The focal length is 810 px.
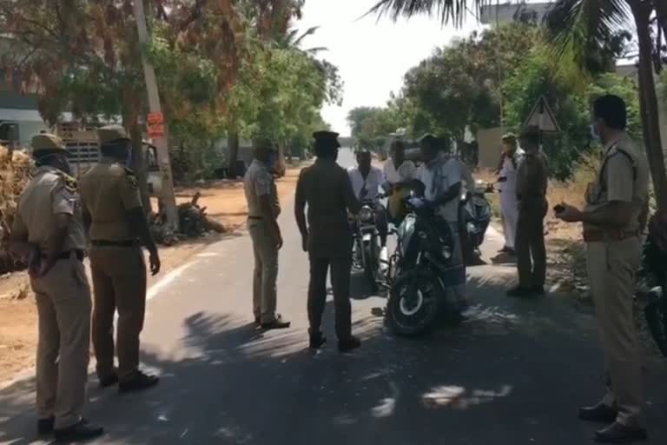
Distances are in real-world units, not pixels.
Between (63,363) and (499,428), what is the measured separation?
289cm

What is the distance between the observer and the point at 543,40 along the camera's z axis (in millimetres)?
12664

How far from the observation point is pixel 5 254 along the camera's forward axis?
13.5 meters

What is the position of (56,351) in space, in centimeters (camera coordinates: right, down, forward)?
(-189, 88, 558)

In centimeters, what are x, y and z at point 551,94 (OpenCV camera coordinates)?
(690, -405, 2573)

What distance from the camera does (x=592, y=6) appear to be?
416 inches

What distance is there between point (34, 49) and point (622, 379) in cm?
1552

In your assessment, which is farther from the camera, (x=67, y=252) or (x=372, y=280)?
(x=372, y=280)

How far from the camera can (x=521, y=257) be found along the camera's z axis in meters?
9.51

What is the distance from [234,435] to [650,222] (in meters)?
3.38

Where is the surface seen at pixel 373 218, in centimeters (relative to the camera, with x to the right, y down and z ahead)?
(50, -5, 1027)

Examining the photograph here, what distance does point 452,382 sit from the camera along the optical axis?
634cm

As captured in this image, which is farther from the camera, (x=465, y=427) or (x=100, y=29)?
(x=100, y=29)

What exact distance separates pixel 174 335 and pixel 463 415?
389cm

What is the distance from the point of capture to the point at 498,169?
43.1ft

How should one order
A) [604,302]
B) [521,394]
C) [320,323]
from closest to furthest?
[604,302] < [521,394] < [320,323]

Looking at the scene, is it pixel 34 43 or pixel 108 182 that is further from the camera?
pixel 34 43

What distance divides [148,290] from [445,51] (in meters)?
36.6

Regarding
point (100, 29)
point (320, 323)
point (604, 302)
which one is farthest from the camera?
point (100, 29)

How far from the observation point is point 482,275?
1135cm

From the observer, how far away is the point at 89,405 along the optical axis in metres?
6.09

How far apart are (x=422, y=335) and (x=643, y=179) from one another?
3.27 metres

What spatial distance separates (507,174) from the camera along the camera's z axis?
489 inches
